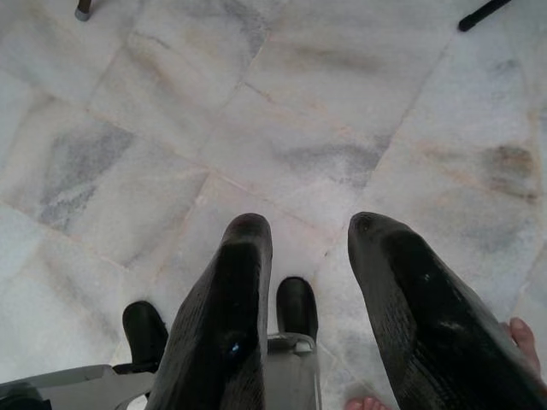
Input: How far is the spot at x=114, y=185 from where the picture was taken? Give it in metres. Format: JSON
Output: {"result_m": 0.711}
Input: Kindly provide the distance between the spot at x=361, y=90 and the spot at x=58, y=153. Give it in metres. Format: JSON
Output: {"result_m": 0.649}
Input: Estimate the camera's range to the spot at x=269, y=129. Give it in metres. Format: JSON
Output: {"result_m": 0.695}
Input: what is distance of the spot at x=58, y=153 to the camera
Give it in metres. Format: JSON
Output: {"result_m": 0.736}
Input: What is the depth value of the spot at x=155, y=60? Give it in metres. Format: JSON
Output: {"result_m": 0.744}
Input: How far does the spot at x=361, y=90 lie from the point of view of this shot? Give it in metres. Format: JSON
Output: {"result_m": 0.687}
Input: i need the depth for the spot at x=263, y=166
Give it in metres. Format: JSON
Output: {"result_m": 0.685}
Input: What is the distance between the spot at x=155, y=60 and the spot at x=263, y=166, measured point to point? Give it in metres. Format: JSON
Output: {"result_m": 0.339}
